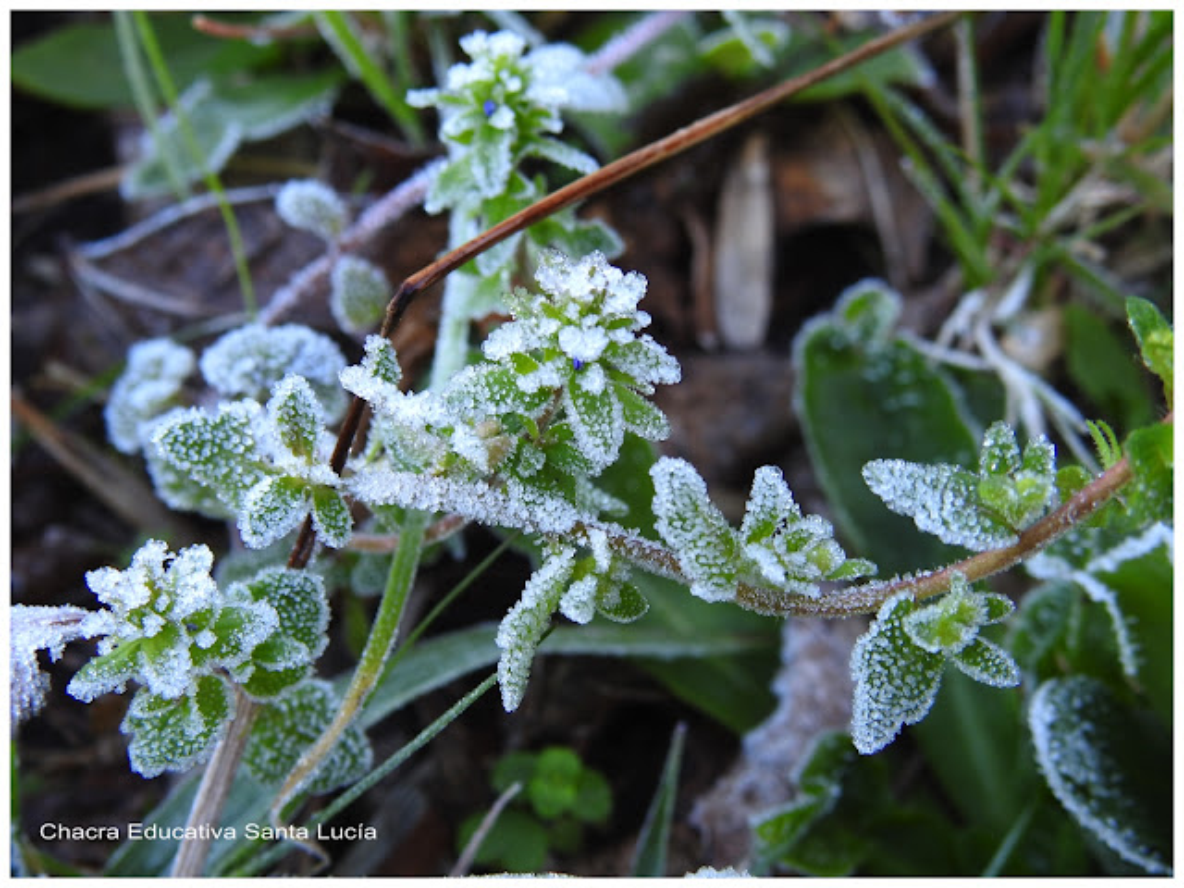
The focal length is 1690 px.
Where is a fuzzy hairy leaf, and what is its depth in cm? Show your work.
Pixel: (1105, 768)
Edges: (1051, 679), (1170, 872)
Size in pixels = √((1170 - 1051)² + (872 - 679)²) = 227 px
True size ≈ 1.7 cm
Depth = focal length × true size / size in pixels = 1690 × 1.7 / 227 = 12.7 cm
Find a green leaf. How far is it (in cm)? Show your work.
Pixel: (875, 419)
Edges: (850, 289), (901, 570)
Size in pixels = √((901 - 850)² + (570 - 289)²) = 286 px
True size ≈ 2.5 cm
Depth = focal length × true size / size in pixels = 1690 × 2.5 / 286 = 14.8 cm
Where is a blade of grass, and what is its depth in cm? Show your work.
Pixel: (198, 160)
Edges: (139, 12), (254, 315)
Size in pixels = √((254 - 139)² + (315 - 12)²) = 324 px
True size ≈ 2.6 cm
Depth = focal length × true size / size in pixels = 1690 × 2.6 / 324 = 13.6 cm
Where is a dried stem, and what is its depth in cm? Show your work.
Pixel: (522, 221)
Edges: (182, 850), (944, 13)
Size in pixels = √((944 - 182)² + (850 - 13)²) = 1132 px
True size ≈ 8.1 cm
Depth = focal length × true size / size in pixels = 1690 × 8.1 / 1132 = 12.1 cm
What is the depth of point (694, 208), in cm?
16.7
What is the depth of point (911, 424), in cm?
15.0
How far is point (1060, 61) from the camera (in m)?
0.151
